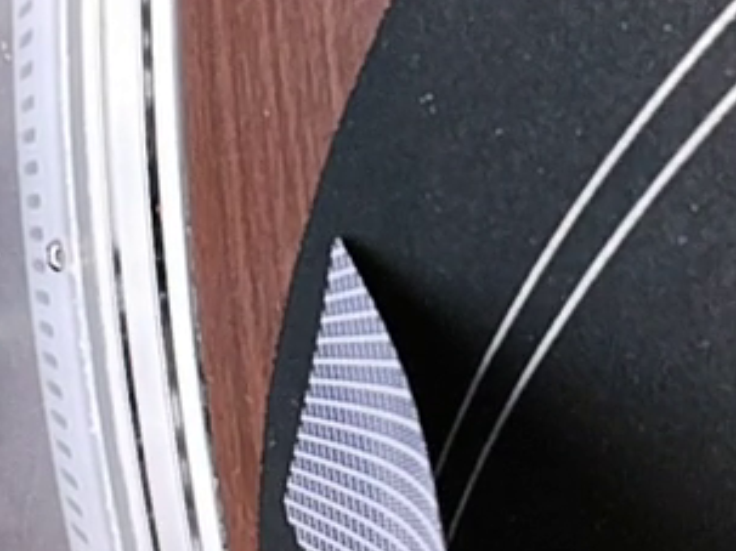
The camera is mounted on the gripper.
<question>What's the distance to the spot at pixel column 644, row 241 from the camera position? No need to be exact.</question>
<answer>about 9 cm</answer>
<question>what is distance of the spot at pixel column 674, row 358 to the camera
No need to be exact.</question>
<answer>about 9 cm</answer>
<question>For the spot at pixel column 460, row 180 and the spot at pixel column 316, row 282, whose distance to the camera is larger?</question>
<answer>the spot at pixel column 316, row 282</answer>
<question>What's the camera depth reading for the spot at pixel column 120, row 258? No need to be exact.</question>
<answer>about 22 cm</answer>
<question>How much further away from here is the spot at pixel column 324, row 144 than the spot at pixel column 640, row 362? No need to be exact.</question>
<answer>about 5 cm</answer>
<question>I'd like to know the distance between the spot at pixel column 120, row 258 and the spot at pixel column 644, row 241. No need to be exact.</question>
<answer>about 16 cm</answer>
<question>Give me the direct distance from the spot at pixel column 460, row 180 to the spot at pixel column 324, row 144. No need to be exact.</question>
<answer>about 4 cm</answer>
<question>If you stretched a string from the spot at pixel column 316, row 282 straight to the spot at pixel column 674, row 358, how long would it be? No need to be exact.</question>
<answer>about 7 cm</answer>
